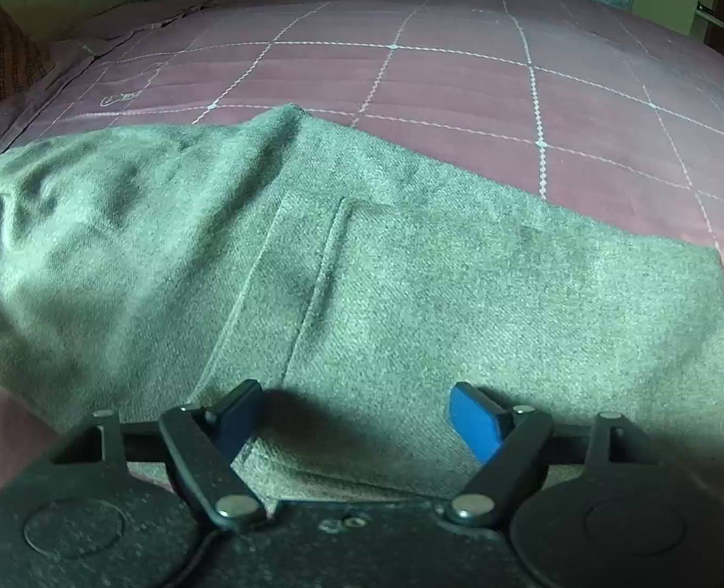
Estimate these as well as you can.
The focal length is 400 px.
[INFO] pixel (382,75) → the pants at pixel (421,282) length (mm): 263
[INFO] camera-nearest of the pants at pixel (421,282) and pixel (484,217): pants at pixel (421,282)
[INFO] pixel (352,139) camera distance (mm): 256
